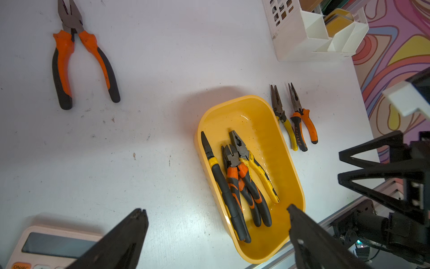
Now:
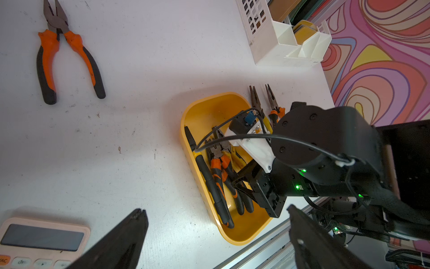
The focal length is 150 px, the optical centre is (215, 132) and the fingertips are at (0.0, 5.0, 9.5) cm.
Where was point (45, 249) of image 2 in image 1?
[64, 257]
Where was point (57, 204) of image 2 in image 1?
[74, 211]
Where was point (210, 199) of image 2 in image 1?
[227, 213]
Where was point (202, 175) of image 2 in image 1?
[218, 186]
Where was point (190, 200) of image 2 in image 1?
[205, 210]
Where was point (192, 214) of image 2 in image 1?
[207, 224]
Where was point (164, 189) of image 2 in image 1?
[178, 197]
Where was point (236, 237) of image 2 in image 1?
[252, 255]
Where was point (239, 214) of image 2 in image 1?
[255, 226]
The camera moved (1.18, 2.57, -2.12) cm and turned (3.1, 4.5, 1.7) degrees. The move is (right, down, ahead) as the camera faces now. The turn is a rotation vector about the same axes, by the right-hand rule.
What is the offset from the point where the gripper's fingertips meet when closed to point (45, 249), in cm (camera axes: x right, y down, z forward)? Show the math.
Same point in image 1: (64, 257)
Lens distortion: small
With the camera's turn undone = (64, 257) rotated by (-3.1, -4.5, -1.7) degrees = (34, 289)
Parallax in y = 289 - 249 = 40 px
Pixels from centre = 289 - 132 = 157 px
Depth = (focal length × move down - pixels from centre × move ahead) / parallax = (150 × 2.57 - 157 × (-2.12)) / 40 = (385.5 - (-332.84)) / 40 = 718.34 / 40 = 18.0 cm
Right of the camera ≈ -20.3 cm
Down from the camera ≈ 13.2 cm
Offset = (right, down, depth) - fingertips = (-20.3, 13.2, 18.0) - (0.0, 5.0, 9.5) = (-20.3, 8.2, 8.5) cm
Would the fingertips close on that exact spot? no
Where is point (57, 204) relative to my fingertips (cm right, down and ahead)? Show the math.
Same point in image 1: (74, 211)
Lens distortion: small
With the camera's turn undone = (74, 211) rotated by (-3.1, -4.5, -1.7) degrees = (47, 234)
Parallax in y = 234 - 204 = 30 px
Pixels from centre = 234 - 132 = 102 px
Depth = (focal length × move down - pixels from centre × move ahead) / parallax = (150 × 2.57 - 102 × (-2.12)) / 30 = (385.5 - (-216.24)) / 30 = 601.74 / 30 = 20.1 cm
Right of the camera ≈ -21.2 cm
Down from the camera ≈ 9.1 cm
Offset = (right, down, depth) - fingertips = (-21.2, 9.1, 20.1) - (0.0, 5.0, 9.5) = (-21.2, 4.1, 10.6) cm
Would the fingertips close on that exact spot? no
